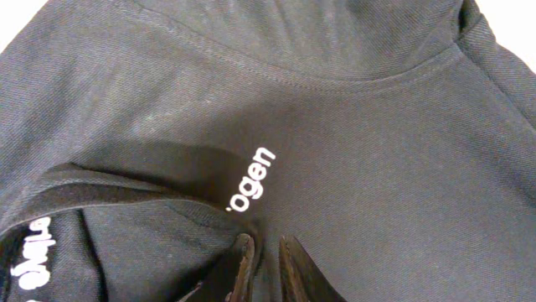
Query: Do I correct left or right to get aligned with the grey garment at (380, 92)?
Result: Right
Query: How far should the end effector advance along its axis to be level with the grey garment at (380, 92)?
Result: Roughly 6.8 cm
